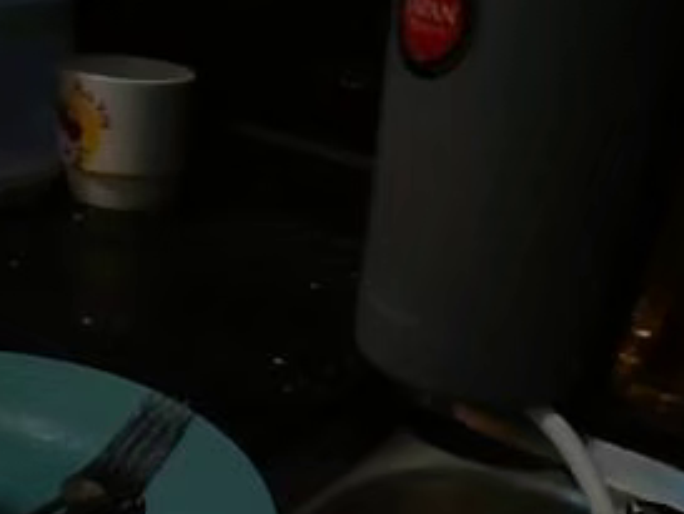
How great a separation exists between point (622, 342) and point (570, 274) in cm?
5.5

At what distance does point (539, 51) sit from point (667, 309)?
5.15 inches

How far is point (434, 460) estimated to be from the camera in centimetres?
44.3

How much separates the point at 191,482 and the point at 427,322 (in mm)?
140

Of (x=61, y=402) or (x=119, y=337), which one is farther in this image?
(x=119, y=337)

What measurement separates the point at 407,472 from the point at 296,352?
7.4 centimetres

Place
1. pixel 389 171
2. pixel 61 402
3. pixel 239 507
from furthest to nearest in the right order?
1. pixel 389 171
2. pixel 61 402
3. pixel 239 507

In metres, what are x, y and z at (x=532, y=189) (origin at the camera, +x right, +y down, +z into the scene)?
(0.072, -0.025, 0.396)

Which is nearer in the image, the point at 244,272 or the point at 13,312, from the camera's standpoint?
the point at 13,312

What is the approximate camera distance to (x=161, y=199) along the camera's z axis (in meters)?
0.608

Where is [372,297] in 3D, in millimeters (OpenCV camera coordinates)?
(13, 18, 450)

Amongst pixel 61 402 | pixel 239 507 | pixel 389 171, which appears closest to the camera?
pixel 239 507

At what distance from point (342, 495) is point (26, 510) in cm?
14.1

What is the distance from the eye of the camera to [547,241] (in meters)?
0.406

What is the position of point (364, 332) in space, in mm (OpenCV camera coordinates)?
(10, 34, 459)

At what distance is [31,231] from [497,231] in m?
0.277

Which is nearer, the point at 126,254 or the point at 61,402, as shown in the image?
the point at 61,402

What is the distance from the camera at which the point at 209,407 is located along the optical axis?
1.322ft

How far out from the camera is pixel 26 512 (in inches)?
12.53

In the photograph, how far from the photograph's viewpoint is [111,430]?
355 millimetres

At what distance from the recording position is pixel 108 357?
16.96 inches

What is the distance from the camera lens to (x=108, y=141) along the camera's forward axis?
585mm

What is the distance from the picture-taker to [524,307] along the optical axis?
41.6 cm
